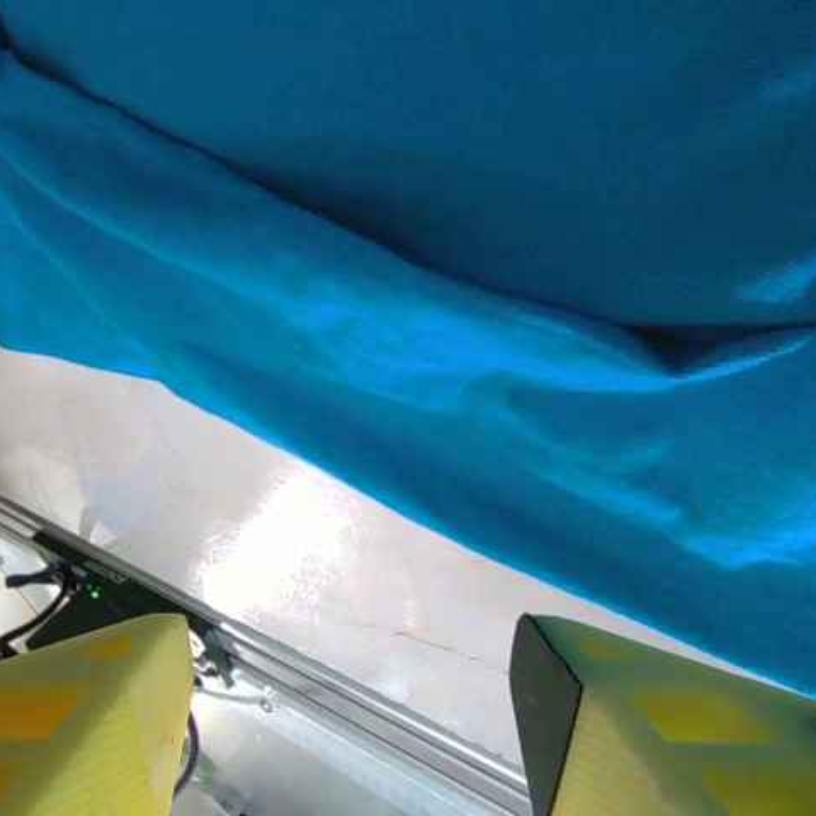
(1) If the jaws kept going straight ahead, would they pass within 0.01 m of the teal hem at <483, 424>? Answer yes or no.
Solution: No.
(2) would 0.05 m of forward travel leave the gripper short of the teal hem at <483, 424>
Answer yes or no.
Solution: Yes.
